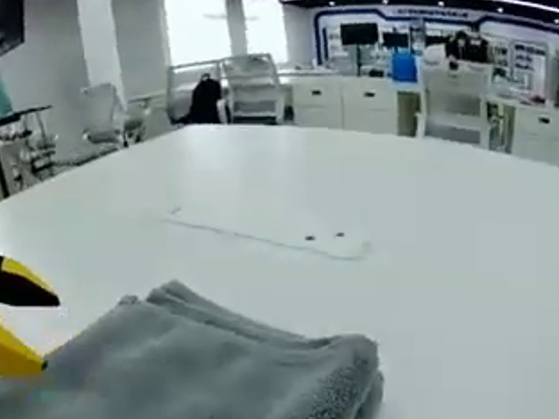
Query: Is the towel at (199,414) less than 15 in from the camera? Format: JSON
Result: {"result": true}
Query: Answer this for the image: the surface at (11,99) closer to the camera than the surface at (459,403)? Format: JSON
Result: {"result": false}
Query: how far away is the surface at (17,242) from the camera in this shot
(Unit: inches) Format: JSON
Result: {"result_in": 18.4}
